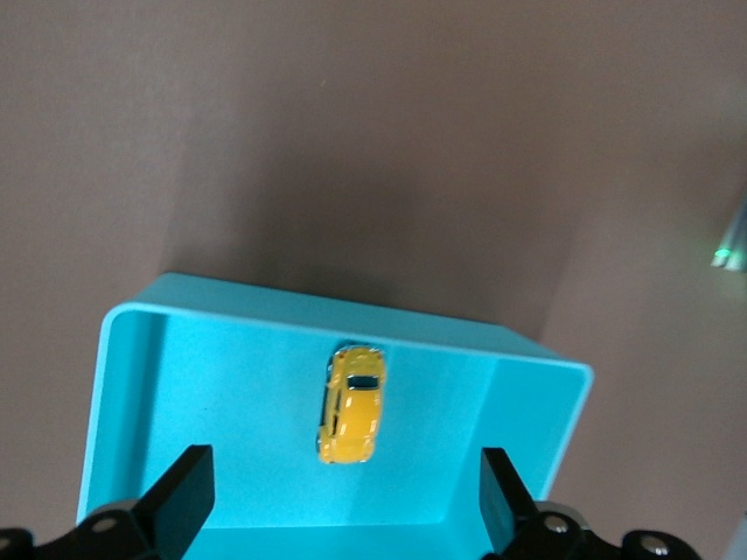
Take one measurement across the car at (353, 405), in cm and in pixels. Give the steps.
Actual size ≈ 4.5 cm
Opposite edges: (325, 401), (380, 409)
Size in pixels = √((380 − 325)² + (409 − 401)²) = 56 px
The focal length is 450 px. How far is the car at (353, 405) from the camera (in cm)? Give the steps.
Distance from the camera = focal length × actual size / size in pixels = 450 × 4.5 / 56 = 36.2 cm
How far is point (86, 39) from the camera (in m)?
0.267
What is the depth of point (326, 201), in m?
0.336
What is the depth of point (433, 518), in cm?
45.9
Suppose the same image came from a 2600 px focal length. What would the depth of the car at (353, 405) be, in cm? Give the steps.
Distance from the camera = focal length × actual size / size in pixels = 2600 × 4.5 / 56 = 208.9 cm
